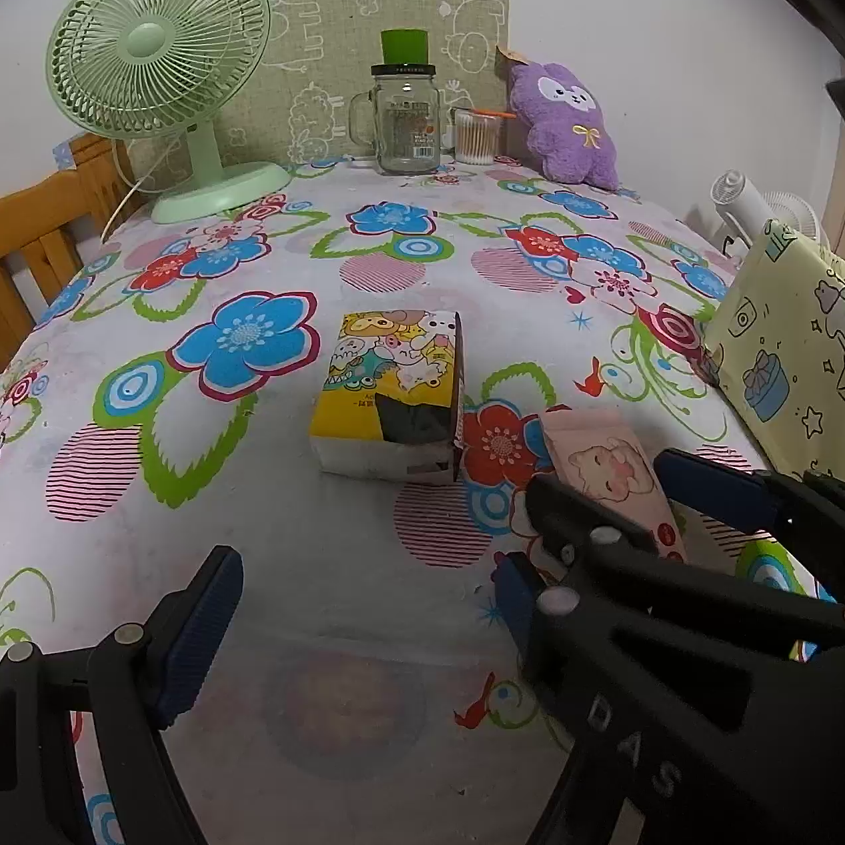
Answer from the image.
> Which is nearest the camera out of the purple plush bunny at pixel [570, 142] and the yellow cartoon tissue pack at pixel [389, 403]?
the yellow cartoon tissue pack
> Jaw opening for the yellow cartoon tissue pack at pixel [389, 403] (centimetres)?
~4.8 centimetres
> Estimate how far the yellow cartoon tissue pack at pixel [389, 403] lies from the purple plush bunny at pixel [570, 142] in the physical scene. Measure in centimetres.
~48.9 centimetres
